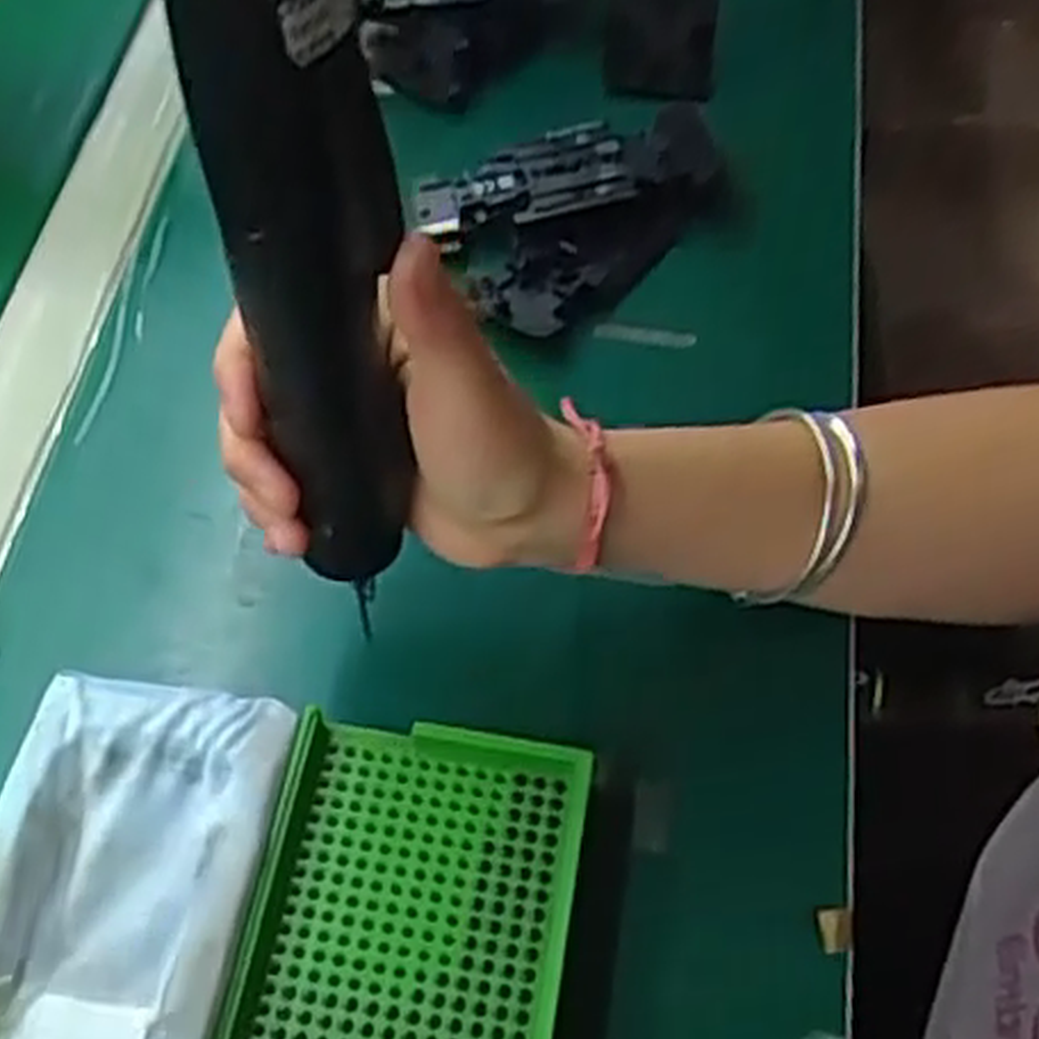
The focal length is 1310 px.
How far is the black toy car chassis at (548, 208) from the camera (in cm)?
54.0
